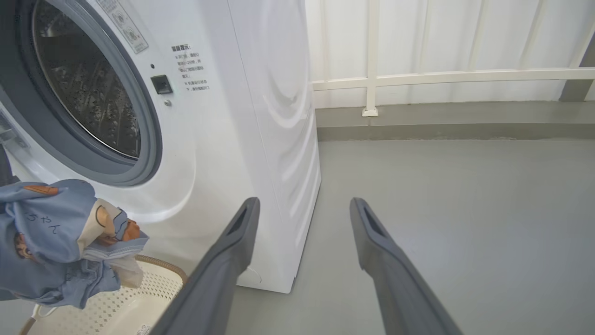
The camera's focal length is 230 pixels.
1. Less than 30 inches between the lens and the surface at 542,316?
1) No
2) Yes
2
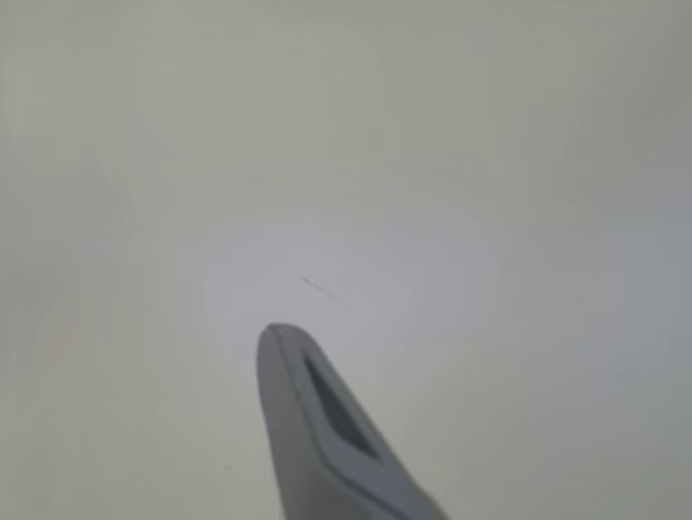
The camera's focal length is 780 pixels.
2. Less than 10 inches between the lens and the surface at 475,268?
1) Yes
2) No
2
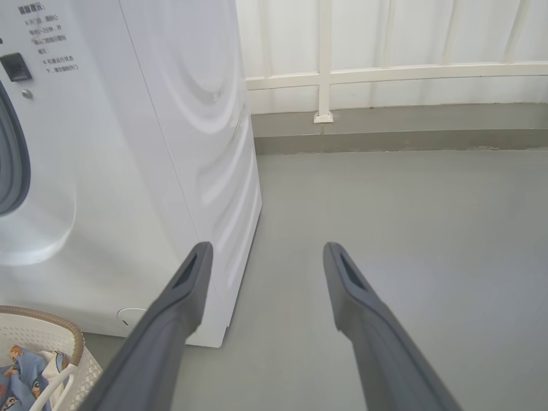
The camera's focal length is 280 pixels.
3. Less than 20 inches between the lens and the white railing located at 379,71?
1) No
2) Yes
1
